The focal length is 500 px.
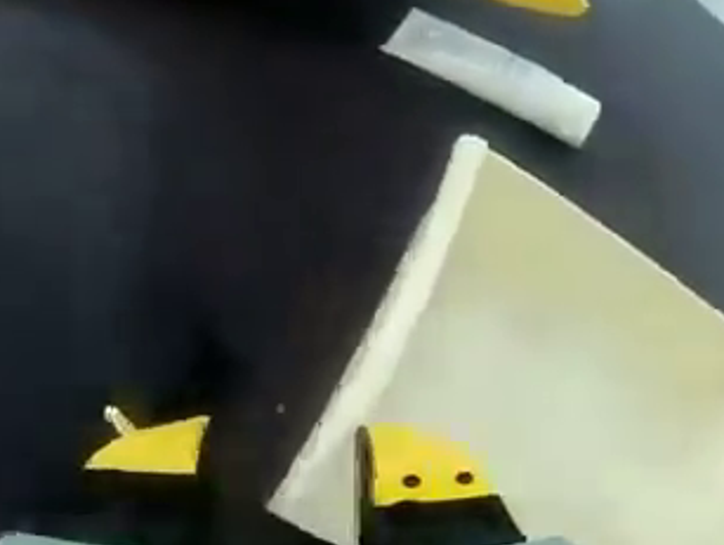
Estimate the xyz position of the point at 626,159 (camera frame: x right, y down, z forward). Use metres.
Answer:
(0.160, -0.061, 0.265)

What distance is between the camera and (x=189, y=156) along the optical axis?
7.36 inches

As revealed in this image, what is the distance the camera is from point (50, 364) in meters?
0.148

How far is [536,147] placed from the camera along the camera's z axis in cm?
24.3

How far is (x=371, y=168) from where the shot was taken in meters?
0.209

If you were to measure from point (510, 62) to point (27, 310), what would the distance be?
25.1cm

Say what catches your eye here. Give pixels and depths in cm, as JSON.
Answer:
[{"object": "white cosmetic tube", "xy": [494, 79], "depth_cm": 23.8}, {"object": "black table", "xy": [17, 173], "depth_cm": 16.2}, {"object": "open drawer", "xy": [583, 362], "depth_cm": 20.5}]

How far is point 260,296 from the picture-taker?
0.179 metres

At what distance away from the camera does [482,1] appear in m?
0.276

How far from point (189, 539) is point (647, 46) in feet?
1.399

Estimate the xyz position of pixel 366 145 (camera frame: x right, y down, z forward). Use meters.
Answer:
(0.003, -0.055, 0.213)

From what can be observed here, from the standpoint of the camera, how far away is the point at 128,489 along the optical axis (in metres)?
0.079

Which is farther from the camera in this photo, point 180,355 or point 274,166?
point 274,166

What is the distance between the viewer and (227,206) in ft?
0.608

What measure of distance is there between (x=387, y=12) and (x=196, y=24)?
105 millimetres

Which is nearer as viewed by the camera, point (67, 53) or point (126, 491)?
point (126, 491)

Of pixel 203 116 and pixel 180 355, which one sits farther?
pixel 203 116

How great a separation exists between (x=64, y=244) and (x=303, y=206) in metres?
0.094
